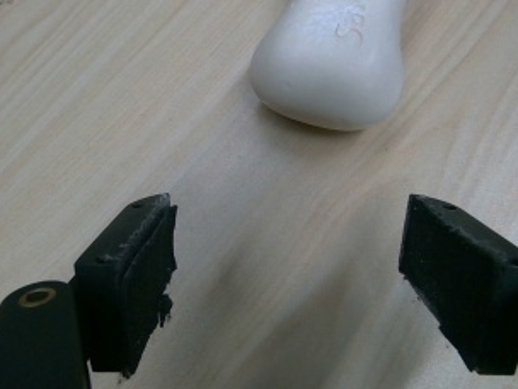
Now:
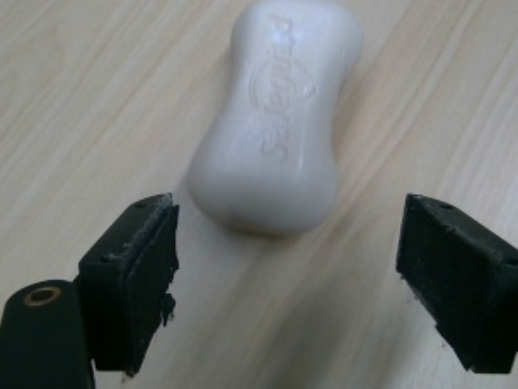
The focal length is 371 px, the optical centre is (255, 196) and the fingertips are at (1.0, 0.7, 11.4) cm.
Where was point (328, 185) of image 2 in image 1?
[396, 79]
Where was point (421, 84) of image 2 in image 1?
[487, 7]
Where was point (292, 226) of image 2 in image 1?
[354, 119]
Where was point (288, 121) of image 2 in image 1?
[364, 9]
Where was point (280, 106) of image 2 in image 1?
out of view
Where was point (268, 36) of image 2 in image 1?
out of view
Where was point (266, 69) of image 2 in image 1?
out of view
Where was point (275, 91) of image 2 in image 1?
out of view
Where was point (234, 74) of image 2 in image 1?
out of view
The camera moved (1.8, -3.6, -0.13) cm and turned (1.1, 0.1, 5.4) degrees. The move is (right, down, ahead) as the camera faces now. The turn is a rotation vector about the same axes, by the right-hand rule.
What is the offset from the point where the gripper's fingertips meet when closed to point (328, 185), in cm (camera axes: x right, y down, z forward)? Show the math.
Same point in image 1: (396, 79)
Lens distortion: small
Without the rotation = (396, 79) rotated by (-1.1, -0.1, -5.4) degrees = (383, 74)
Disparity in y = 74 − 185 = -111 px
Pixels from centre = 74 − 196 = -122 px
Depth = (focal length × move down − pixels from centre × move ahead) / disparity = (371 × (-3.6) − (-122) × (-0.13)) / (-111) = (-1335.6 − 15.86) / (-111) = -1351.46 / (-111) = 12.2 cm
Right of the camera = (x − centre x) × depth / focal length = (328 − 255) × 12.2 / 371 = 2.4 cm
Down from the camera = (y − centre y) × depth / focal length = (185 − 196) × 12.2 / 371 = -0.4 cm
Offset = (right, down, depth) − fingertips = (2.4, -0.4, 12.2) − (1.0, 0.7, 11.4) = (1.4, -1.1, 0.8) cm
Between the fingers? maybe
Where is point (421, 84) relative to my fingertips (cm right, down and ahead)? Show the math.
Same point in image 1: (487, 7)
Lens distortion: small
Without the rotation = (487, 7) rotated by (-1.1, -0.1, -5.4) degrees = (466, -5)
Disparity in y = -5 − 84 = -89 px
Pixels from centre = -5 − 196 = -201 px
Depth = (focal length × move down − pixels from centre × move ahead) / disparity = (371 × (-3.6) − (-201) × (-0.13)) / (-89) = (-1335.6 − 26.13) / (-89) = -1361.73 / (-89) = 15.3 cm
Right of the camera = (x − centre x) × depth / focal length = (421 − 255) × 15.3 / 371 = 6.8 cm
Down from the camera = (y − centre y) × depth / focal length = (84 − 196) × 15.3 / 371 = -4.6 cm
Offset = (right, down, depth) − fingertips = (6.8, -4.6, 15.3) − (1.0, 0.7, 11.4) = (5.8, -5.3, 3.9) cm
Between the fingers? no
